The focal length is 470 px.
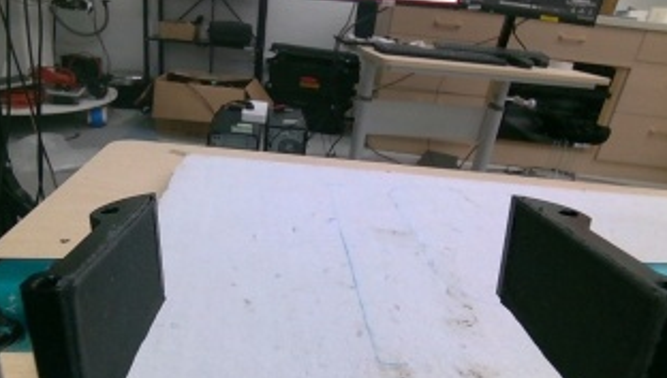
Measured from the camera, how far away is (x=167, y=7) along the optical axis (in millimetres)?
3066

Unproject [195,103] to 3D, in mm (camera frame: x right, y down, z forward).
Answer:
(-746, -460, 2451)

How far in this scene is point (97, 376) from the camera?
0.222 ft

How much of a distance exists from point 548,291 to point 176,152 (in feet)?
1.464

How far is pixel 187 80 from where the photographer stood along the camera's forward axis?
8.590 feet

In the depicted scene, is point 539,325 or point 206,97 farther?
point 206,97

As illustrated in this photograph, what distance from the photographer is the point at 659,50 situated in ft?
8.666

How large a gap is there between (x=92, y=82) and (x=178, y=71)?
59.0 cm

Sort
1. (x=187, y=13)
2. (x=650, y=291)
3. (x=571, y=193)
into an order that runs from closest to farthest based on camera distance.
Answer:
(x=650, y=291)
(x=571, y=193)
(x=187, y=13)

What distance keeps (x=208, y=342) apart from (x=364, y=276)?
106mm

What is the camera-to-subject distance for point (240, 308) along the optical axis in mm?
233

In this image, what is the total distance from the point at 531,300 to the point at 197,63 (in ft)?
10.707

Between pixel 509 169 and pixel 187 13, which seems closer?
pixel 509 169

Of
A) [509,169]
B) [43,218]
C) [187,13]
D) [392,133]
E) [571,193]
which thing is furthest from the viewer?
[187,13]

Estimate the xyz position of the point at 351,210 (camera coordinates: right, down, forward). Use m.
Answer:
(0.013, 0.017, 0.365)

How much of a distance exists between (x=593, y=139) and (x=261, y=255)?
1.947 m

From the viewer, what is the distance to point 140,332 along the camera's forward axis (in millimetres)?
86

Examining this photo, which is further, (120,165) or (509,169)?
(509,169)

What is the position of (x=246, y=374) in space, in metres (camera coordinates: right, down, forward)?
(-0.037, 0.079, 0.193)

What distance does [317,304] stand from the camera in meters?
0.247

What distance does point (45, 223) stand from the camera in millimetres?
315

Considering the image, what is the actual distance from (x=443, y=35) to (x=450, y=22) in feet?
0.230

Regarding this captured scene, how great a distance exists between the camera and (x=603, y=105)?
275.3 cm
